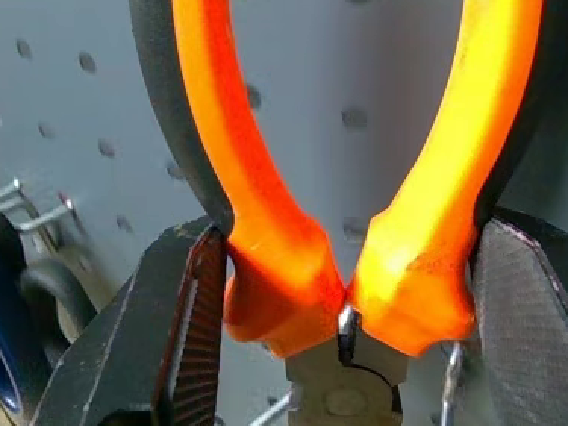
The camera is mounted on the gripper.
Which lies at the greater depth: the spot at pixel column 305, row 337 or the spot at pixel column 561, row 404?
I think the spot at pixel column 305, row 337.
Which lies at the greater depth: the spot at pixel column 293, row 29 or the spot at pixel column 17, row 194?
I think the spot at pixel column 17, row 194.
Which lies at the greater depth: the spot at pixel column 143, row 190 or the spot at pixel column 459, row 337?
I think the spot at pixel column 143, row 190.
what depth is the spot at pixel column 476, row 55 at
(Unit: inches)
Looks like 3.0 inches.
